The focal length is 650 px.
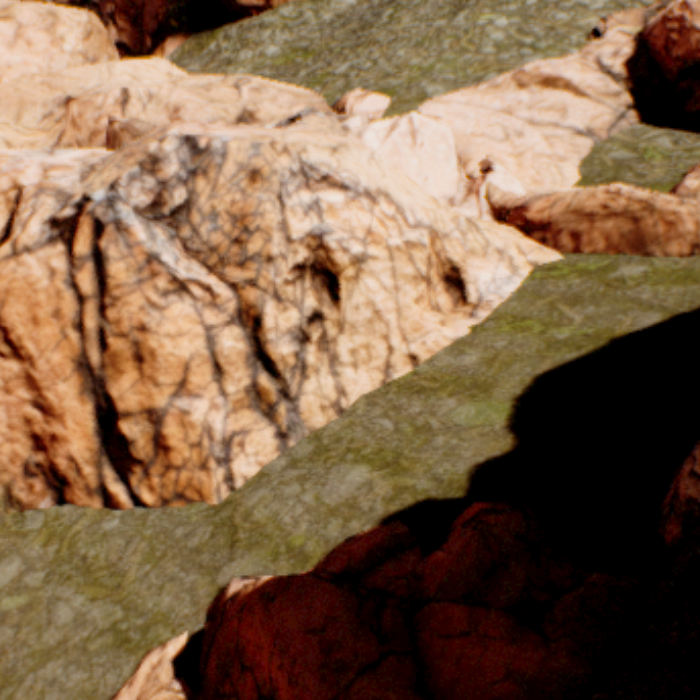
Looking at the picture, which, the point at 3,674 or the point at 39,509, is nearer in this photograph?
the point at 3,674

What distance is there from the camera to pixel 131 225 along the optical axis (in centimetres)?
1618

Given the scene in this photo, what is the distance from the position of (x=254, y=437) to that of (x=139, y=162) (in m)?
7.92

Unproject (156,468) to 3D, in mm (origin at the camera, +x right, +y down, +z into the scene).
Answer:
(-4904, 2999, 15766)

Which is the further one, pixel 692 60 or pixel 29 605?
pixel 692 60

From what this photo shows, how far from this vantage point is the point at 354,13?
47.9 meters

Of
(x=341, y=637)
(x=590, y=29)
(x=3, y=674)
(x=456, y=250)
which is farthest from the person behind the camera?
(x=590, y=29)

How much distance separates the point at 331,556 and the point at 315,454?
3.55 meters

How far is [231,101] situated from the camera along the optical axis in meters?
32.5

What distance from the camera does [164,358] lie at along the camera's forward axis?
1575 cm

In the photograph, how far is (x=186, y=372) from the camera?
1572cm

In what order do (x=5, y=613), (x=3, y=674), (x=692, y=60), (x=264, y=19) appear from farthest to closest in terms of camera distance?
(x=264, y=19)
(x=692, y=60)
(x=5, y=613)
(x=3, y=674)

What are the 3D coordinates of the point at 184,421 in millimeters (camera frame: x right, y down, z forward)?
(-4124, 1796, 15681)

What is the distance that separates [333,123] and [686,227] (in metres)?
11.9

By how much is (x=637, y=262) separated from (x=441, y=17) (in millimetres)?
26904

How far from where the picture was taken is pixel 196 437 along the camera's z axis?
51.1 ft

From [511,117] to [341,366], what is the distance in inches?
648

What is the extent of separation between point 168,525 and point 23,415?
5.38 meters

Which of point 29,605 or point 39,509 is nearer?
point 29,605

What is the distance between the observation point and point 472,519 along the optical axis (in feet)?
40.0

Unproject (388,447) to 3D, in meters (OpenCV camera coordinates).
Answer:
(0.85, 2.35, 15.36)

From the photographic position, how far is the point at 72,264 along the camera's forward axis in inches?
648

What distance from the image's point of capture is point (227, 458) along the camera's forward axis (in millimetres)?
15609
